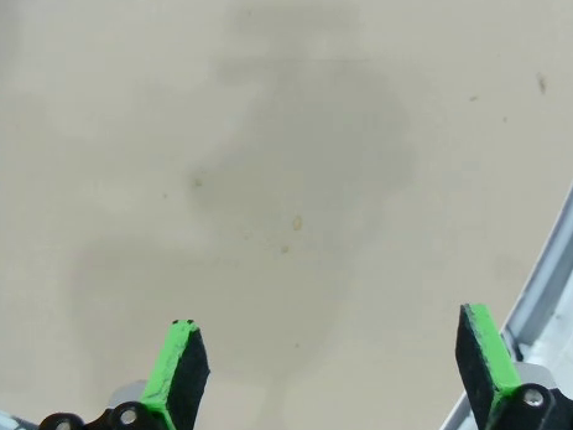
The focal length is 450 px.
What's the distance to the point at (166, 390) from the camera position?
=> 10.5cm.
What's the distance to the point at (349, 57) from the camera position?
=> 29.5cm.
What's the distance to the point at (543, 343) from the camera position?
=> 131.2cm.
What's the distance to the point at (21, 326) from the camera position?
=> 33.7cm.
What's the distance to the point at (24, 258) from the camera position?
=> 31.8cm.
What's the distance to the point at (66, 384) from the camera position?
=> 35.9cm.
